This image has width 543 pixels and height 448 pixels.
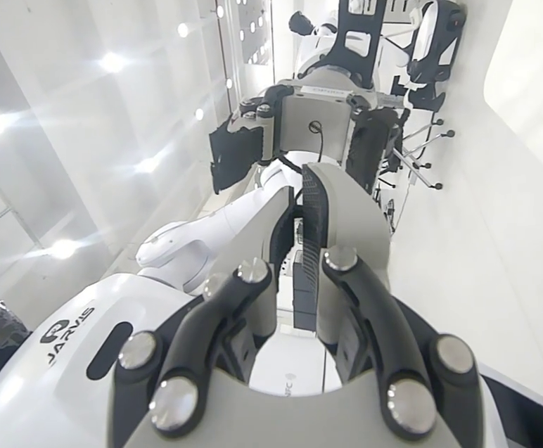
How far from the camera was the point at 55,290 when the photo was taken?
5.162 m

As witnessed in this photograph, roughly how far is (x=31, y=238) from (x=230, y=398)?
5811 millimetres

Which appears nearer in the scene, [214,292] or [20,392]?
[214,292]

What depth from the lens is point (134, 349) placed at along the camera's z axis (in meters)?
0.079

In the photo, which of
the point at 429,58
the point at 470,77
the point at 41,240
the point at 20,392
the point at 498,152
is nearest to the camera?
the point at 20,392

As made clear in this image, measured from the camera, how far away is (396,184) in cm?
434.2

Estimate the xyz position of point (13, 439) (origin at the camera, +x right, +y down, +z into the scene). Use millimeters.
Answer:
(-262, 216, 382)

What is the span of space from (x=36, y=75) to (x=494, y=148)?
529.8cm

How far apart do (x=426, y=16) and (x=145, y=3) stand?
487.8 centimetres

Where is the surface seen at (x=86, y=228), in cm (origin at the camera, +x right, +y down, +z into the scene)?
(-288.9, 0.8, 529.2)

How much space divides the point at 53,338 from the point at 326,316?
0.446m

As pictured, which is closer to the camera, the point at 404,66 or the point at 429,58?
the point at 429,58

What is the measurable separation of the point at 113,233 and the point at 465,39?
574.6 cm

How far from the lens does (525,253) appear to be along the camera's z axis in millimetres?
1413

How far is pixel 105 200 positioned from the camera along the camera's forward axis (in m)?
5.418

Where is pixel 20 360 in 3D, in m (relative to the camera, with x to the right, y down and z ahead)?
(-0.301, 0.159, 0.436)

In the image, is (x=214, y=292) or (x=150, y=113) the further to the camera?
(x=150, y=113)

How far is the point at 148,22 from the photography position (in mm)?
5215

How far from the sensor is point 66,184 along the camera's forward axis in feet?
16.287

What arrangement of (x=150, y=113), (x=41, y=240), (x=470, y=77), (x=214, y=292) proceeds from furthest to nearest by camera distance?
(x=150, y=113), (x=41, y=240), (x=470, y=77), (x=214, y=292)

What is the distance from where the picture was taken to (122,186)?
563.1 centimetres

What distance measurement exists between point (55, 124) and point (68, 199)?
1.157 m

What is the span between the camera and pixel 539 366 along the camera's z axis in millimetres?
1307
